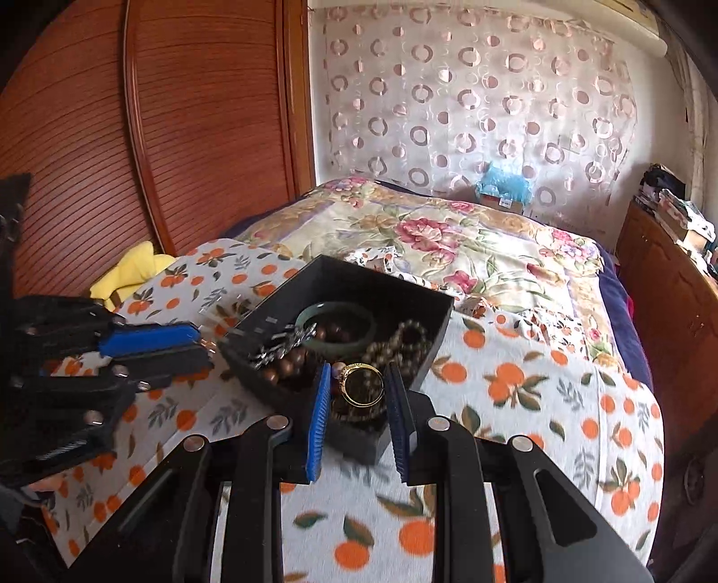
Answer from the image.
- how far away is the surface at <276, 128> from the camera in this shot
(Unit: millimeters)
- approximately 1016 millimeters
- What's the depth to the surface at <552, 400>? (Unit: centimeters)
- approximately 18.2 centimeters
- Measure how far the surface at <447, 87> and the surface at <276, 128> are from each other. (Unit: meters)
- approximately 1.183 meters
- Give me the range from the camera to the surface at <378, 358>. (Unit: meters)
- approximately 0.206 meters
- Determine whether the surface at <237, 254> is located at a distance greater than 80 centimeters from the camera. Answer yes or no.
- no
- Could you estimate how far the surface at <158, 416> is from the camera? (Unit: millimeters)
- approximately 181 millimeters
